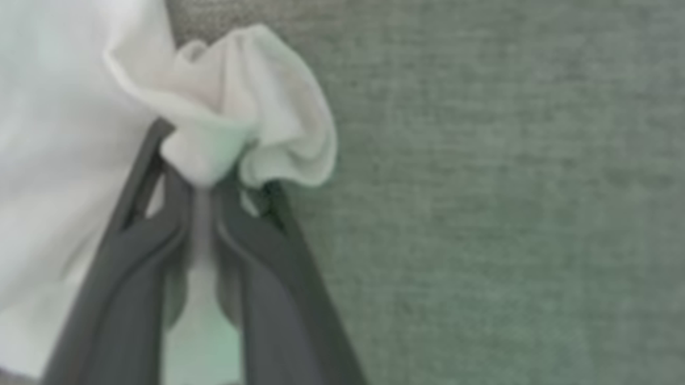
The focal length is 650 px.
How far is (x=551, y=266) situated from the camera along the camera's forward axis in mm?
109

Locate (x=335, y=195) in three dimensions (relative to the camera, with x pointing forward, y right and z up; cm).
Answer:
(10.5, -0.1, 0.0)

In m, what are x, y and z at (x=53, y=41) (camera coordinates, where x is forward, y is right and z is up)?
(0.086, -0.041, 0.021)

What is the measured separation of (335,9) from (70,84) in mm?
41

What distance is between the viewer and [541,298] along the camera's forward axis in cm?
11.1

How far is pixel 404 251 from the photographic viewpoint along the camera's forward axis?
108 mm

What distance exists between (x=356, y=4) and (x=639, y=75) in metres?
0.040

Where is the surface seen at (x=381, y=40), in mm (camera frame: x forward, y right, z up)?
(96, 6, 22)

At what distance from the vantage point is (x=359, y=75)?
98 millimetres

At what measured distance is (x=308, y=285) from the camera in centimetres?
7.6

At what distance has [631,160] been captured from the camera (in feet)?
0.335

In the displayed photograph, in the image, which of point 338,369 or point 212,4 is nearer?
point 338,369

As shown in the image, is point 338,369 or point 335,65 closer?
point 338,369

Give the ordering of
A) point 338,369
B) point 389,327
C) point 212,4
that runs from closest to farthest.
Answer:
point 338,369
point 212,4
point 389,327

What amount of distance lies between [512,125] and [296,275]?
0.043 meters

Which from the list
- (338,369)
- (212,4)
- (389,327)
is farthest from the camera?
(389,327)

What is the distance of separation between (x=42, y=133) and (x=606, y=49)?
80mm

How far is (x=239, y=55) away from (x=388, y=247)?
0.040 m

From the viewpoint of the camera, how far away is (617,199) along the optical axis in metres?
0.104

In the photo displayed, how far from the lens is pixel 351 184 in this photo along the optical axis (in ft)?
0.342

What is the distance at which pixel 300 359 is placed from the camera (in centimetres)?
6.9
